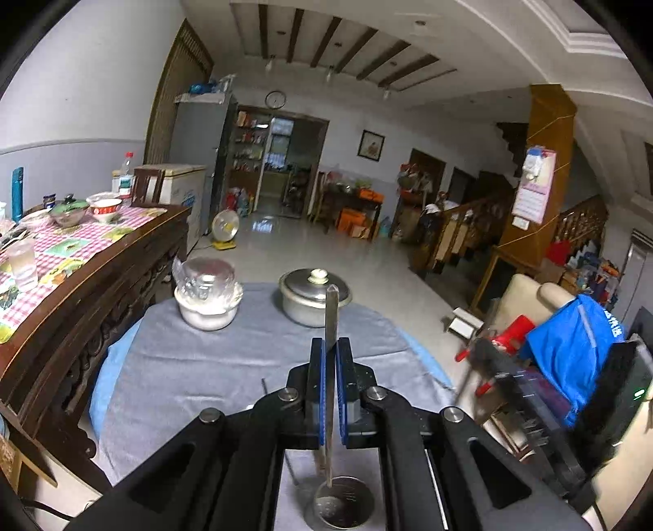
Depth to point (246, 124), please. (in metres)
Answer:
About 3.88 m.
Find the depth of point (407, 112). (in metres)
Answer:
About 4.12 m.
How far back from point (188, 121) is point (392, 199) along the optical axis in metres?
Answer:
About 2.85 m.
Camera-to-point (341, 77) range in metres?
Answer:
About 3.17 m.
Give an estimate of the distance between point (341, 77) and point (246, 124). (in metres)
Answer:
About 1.95 m.
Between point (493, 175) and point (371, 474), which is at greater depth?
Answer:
Point (493, 175).
